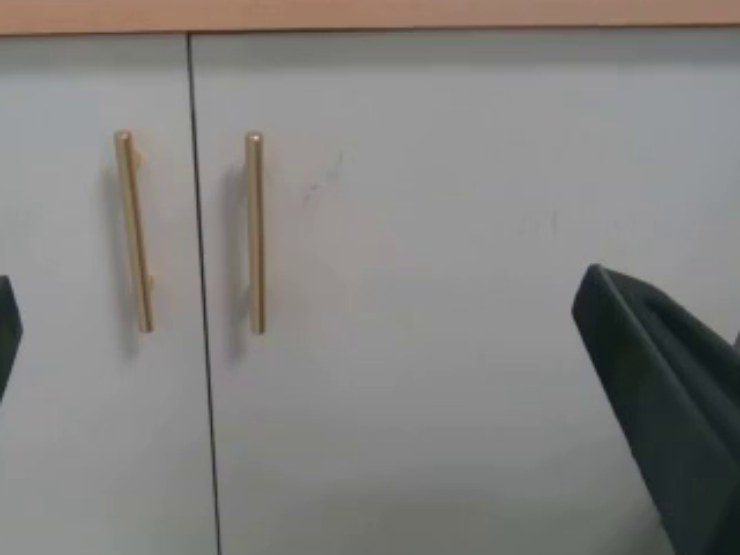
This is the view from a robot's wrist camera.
**hey which is further back, the point at (19, 28) or the point at (505, 475)
A: the point at (19, 28) B: the point at (505, 475)**
B

**Of the two, the point at (156, 331) and the point at (563, 544), which is closest to the camera?
A: the point at (563, 544) B: the point at (156, 331)**
B

**please estimate depth for the point at (315, 546)
A: 68.8 cm B: 106.6 cm**
A

**From this vantage point, how far off is the point at (641, 204)?
A: 54.3 cm B: 32.1 cm**
A

**If you measured straight from the point at (315, 546) to the point at (563, 544) with a ruler, what would you get?
A: 40.5 cm B: 23.4 cm**
B

**Tell me the distance between the point at (232, 285) and the point at (19, 28).
A: 100.7 cm B: 46.9 cm C: 21.8 cm**
C

**Is the point at (232, 285) out past 80 cm from the camera?
A: No B: Yes**
A

